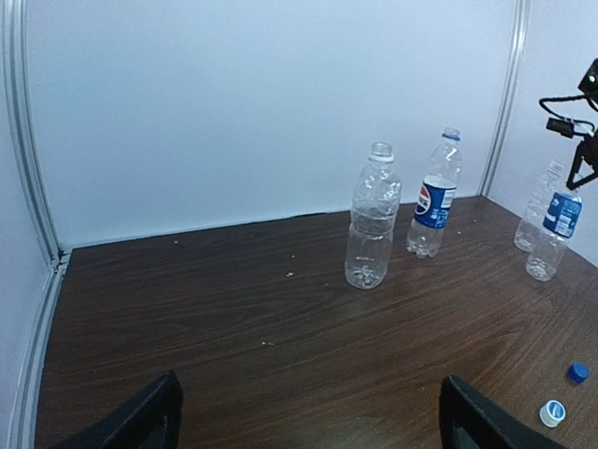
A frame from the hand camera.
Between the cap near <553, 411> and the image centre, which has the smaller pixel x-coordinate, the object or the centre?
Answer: the centre
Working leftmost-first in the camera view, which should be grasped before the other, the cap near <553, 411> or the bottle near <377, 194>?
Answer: the bottle
